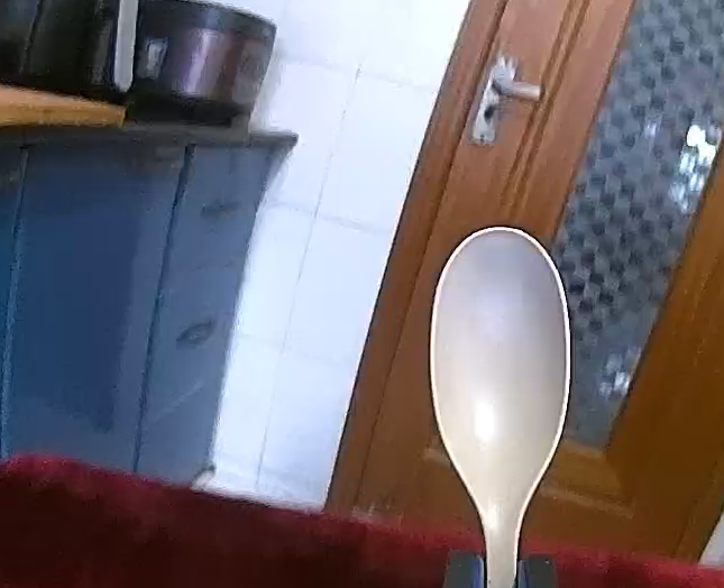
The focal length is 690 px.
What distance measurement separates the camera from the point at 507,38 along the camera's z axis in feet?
4.179

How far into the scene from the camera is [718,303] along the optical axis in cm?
127.0

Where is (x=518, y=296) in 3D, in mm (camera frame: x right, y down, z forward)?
(32, 0, 141)

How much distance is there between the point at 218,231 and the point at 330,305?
319 mm

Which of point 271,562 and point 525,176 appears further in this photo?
point 525,176

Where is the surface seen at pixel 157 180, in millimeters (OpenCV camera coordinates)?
(-296, -167, 961)

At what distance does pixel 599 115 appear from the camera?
126.9 centimetres

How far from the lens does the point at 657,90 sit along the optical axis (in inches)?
48.64

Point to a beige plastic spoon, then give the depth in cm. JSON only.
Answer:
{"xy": [501, 356], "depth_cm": 13.5}

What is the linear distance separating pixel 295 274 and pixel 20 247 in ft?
2.614

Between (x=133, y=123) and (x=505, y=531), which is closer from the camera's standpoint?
(x=505, y=531)

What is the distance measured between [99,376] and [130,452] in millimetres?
229

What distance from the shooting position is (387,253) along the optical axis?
1413 mm

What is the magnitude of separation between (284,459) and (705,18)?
4.304 ft

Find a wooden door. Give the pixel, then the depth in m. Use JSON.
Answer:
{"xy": [658, 164], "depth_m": 1.262}

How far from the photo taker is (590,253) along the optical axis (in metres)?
1.323

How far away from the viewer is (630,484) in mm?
1375

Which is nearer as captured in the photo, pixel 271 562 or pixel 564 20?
pixel 271 562

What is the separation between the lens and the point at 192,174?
1065mm
